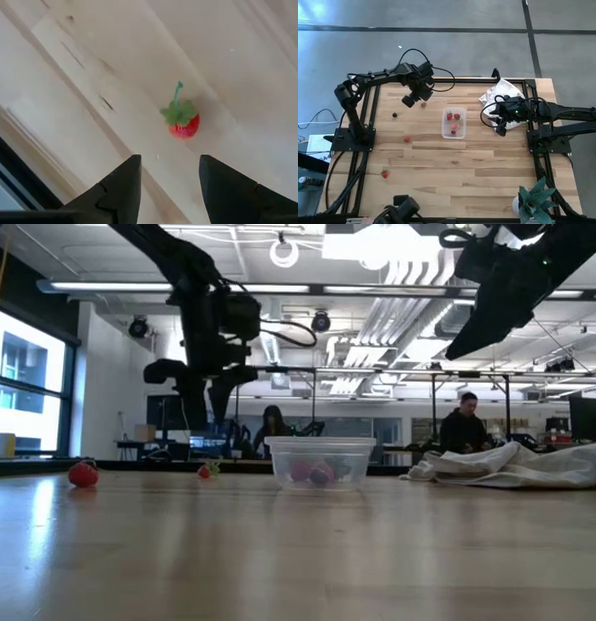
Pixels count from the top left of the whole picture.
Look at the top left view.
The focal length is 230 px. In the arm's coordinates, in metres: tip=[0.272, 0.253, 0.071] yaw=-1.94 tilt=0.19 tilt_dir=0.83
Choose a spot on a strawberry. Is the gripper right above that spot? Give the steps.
Strawberry: at (184, 123)
Spot straight below the gripper: (183, 127)
Error right in the picture ≈ 0.001 m
Error up in the picture ≈ 0.004 m
Picture right, in the arm's axes = (cos(yaw), sin(yaw)) = (cos(-1.94), sin(-1.94)) = (-0.361, -0.933)
Picture up, in the arm's axes = (-sin(yaw), cos(yaw)) = (0.933, -0.361)
Move = error right × picture right + error up × picture up = 0.001 × (-0.361, -0.933) + 0.004 × (0.933, -0.361) = (0.003, -0.002) m
New position = tip + move = (0.272, 0.253) + (0.003, -0.002) = (0.275, 0.251) m
Length of the move = √(0.003² + (-0.002)²) = 0.004 m
Lined up (within 0.02 m)? 0.004 < 0.02, so yes
